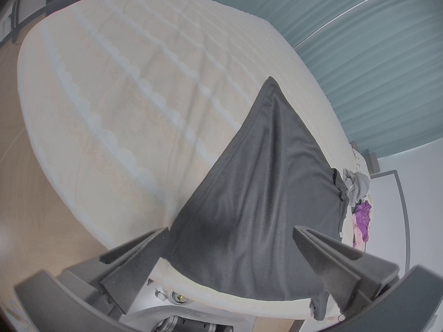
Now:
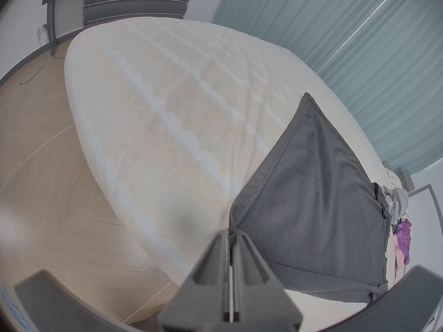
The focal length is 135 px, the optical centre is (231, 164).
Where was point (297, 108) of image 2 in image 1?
[256, 97]
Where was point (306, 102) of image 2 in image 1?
[268, 88]
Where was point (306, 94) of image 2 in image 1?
[270, 78]
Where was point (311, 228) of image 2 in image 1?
[246, 226]
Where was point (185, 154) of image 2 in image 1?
[123, 173]
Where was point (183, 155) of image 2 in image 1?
[122, 174]
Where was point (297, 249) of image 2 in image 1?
[230, 245]
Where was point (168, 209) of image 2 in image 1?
[117, 223]
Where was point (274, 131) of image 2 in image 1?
[220, 130]
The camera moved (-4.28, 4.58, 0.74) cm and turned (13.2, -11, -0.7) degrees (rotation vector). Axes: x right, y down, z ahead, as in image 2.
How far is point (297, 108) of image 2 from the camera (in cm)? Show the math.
In image 1: (256, 97)
Lens distortion: too large to triangulate
Depth ≈ 27.5 cm
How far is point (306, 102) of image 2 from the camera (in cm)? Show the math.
In image 1: (268, 88)
Lens distortion: too large to triangulate
Depth ≈ 31.1 cm
